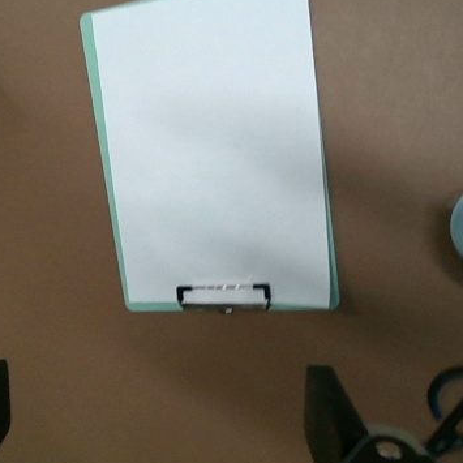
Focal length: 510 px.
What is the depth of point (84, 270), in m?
0.55
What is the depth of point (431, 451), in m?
0.45
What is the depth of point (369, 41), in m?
0.42
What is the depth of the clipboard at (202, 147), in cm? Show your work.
True size: about 22.0 cm
Endpoints: (102, 158), (322, 134)
Size in the image = sqrt((322 - 102)^2 + (158 - 134)^2) = 221 px
Distance from the camera = focal length * true size / size in the image = 510 * 22.0 / 221 = 50.8 cm
